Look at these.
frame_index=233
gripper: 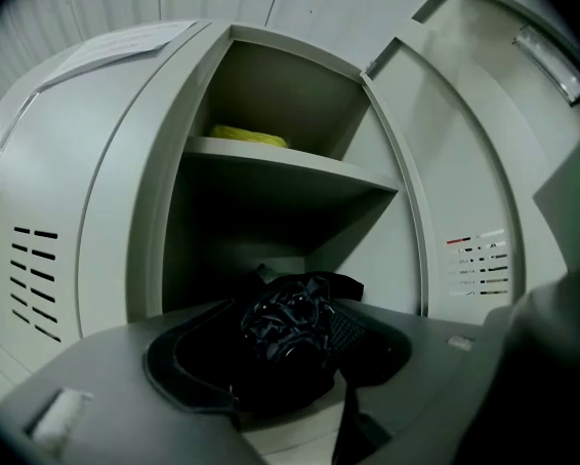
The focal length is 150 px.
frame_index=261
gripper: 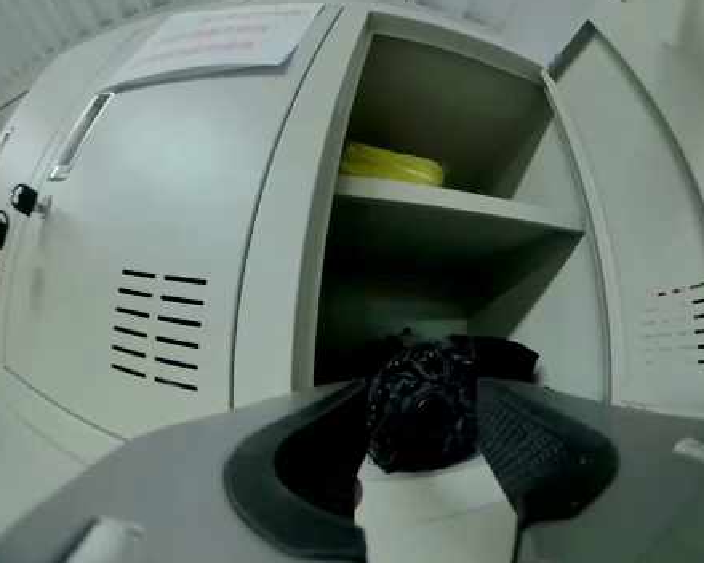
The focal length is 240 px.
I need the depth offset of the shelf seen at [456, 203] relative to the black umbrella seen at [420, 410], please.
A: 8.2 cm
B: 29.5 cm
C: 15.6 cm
A
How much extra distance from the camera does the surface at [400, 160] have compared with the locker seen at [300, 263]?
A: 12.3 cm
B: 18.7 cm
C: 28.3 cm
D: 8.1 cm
B
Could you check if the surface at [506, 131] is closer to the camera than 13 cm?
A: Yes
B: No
B
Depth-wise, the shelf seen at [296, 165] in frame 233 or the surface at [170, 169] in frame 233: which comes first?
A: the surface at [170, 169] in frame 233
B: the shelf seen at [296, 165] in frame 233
A
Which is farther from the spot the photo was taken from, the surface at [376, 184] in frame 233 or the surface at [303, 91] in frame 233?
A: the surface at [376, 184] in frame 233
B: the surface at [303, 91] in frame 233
B
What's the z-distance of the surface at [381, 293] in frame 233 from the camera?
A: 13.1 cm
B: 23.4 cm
B
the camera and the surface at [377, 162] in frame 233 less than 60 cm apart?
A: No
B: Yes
B
